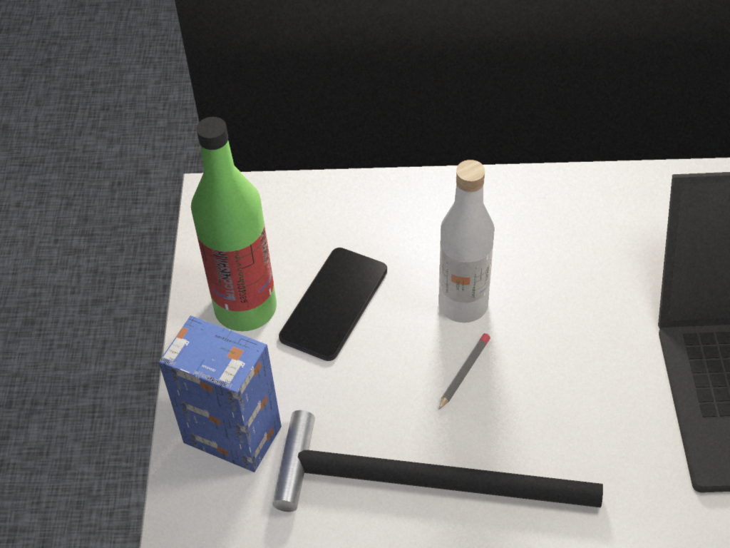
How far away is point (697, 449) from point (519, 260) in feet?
1.055

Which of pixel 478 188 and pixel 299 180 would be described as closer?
pixel 478 188

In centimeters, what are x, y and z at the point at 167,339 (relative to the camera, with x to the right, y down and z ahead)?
(-23.4, 7.7, 138.8)

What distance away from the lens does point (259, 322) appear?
1386 mm

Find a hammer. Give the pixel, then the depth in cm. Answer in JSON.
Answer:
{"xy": [413, 474], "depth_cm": 124.0}

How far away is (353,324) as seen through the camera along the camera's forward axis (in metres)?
1.383

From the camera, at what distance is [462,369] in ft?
4.383

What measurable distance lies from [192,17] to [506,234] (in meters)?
0.529

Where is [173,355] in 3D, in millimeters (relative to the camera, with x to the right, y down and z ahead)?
(-192, 82, 1175)

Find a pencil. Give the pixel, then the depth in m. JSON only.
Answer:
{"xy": [464, 369], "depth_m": 1.336}

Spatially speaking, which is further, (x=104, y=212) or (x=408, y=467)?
(x=104, y=212)

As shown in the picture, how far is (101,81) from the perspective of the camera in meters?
2.796

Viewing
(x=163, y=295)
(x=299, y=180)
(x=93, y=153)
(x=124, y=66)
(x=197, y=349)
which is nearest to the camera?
(x=197, y=349)

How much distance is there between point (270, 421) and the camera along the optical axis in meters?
1.267

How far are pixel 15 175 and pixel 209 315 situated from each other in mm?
1373

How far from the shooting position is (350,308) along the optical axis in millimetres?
1396

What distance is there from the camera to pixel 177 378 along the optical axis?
1.182 m

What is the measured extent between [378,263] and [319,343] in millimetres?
136

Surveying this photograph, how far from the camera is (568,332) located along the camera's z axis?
1375mm
